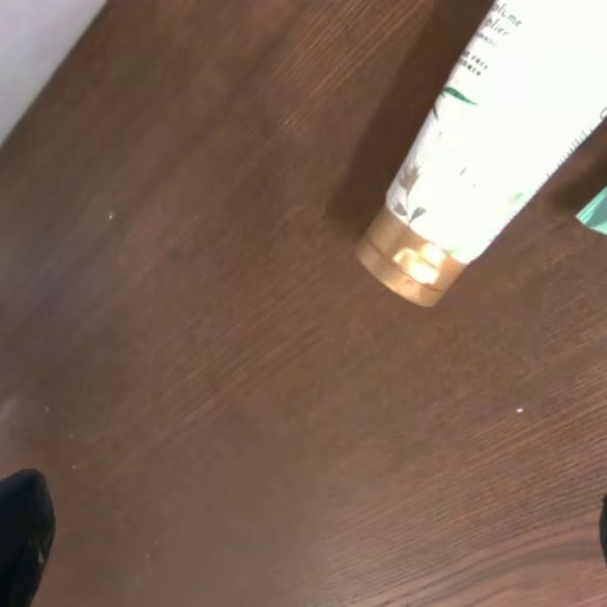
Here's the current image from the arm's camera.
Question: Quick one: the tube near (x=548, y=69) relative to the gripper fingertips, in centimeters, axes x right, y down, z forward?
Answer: (8.9, -12.5, 11.6)

